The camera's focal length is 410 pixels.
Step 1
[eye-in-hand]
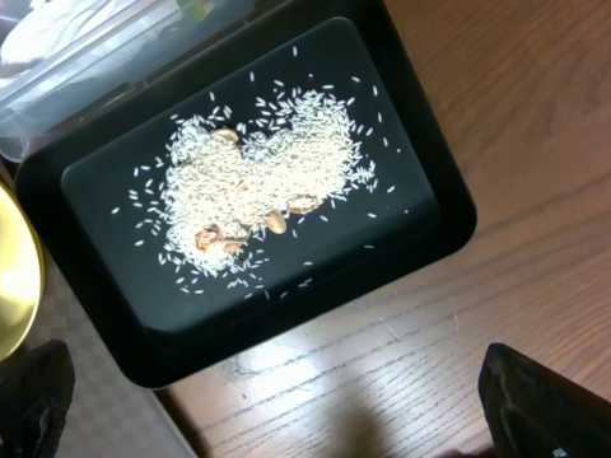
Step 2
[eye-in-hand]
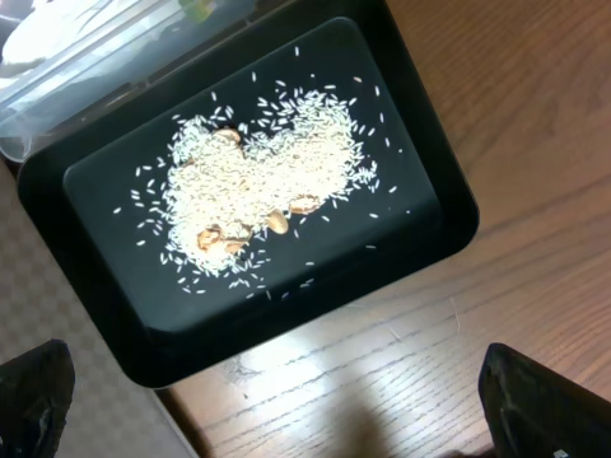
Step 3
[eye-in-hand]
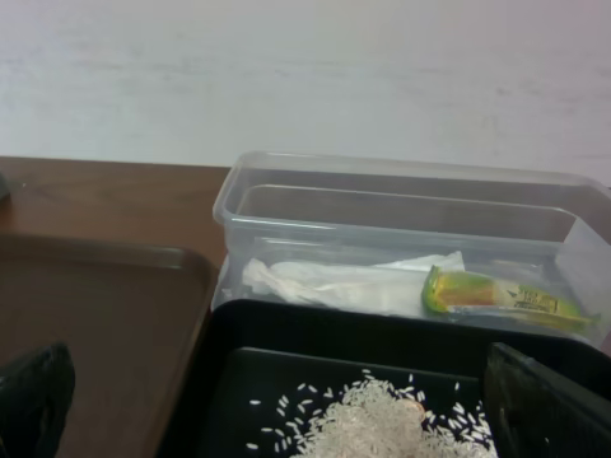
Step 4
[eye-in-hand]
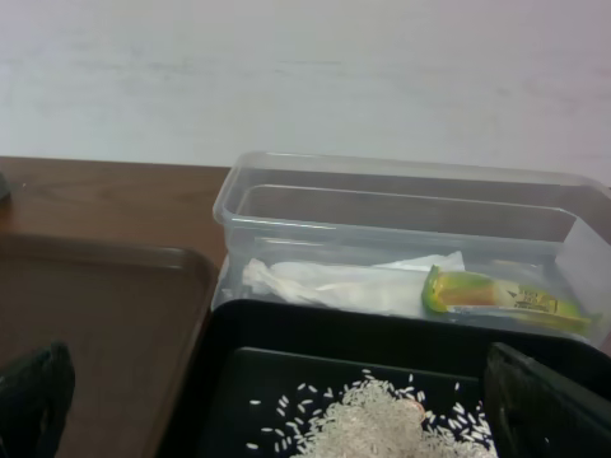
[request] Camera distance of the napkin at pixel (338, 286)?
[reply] 0.356 meters.
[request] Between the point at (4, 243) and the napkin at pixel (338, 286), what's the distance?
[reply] 0.338 meters.
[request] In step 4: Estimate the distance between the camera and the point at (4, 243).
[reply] 0.393 meters.
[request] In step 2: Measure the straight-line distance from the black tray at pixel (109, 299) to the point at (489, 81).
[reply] 0.321 meters.
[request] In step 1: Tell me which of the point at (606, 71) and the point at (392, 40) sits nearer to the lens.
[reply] The point at (392, 40).
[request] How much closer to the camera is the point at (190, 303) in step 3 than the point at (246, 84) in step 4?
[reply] 0.205 meters.
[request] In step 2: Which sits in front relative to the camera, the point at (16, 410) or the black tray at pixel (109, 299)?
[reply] The point at (16, 410).
